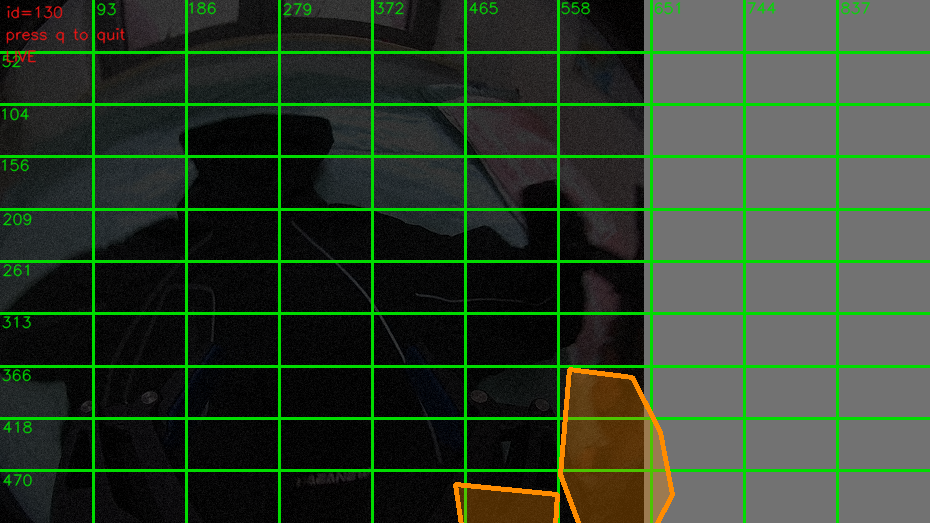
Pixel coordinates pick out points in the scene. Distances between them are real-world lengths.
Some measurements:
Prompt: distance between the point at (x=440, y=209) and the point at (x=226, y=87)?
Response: roughly 663 millimetres

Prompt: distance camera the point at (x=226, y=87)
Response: roughly 533 millimetres

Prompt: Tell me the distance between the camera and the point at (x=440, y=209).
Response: roughly 393 millimetres

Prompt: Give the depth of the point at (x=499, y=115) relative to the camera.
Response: roughly 409 millimetres

